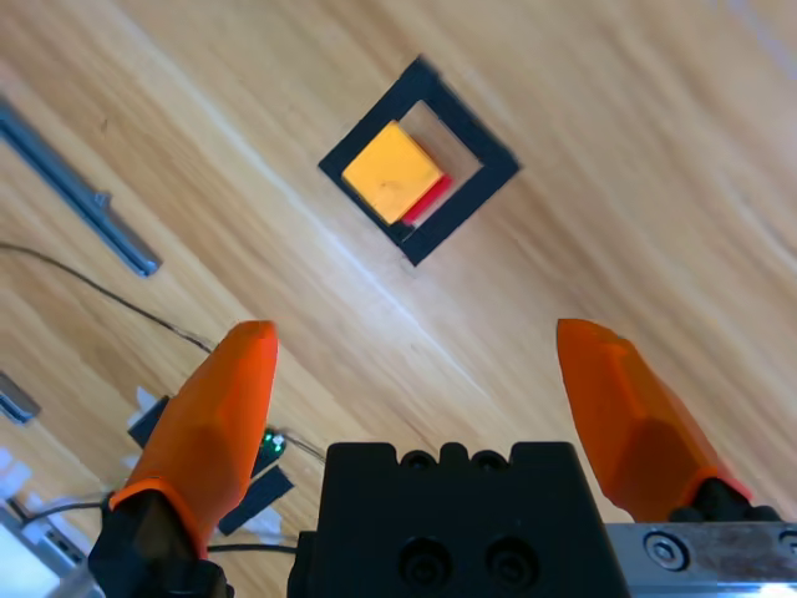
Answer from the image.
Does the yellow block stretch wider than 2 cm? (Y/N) Y
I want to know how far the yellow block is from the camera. roughly 26.8 cm
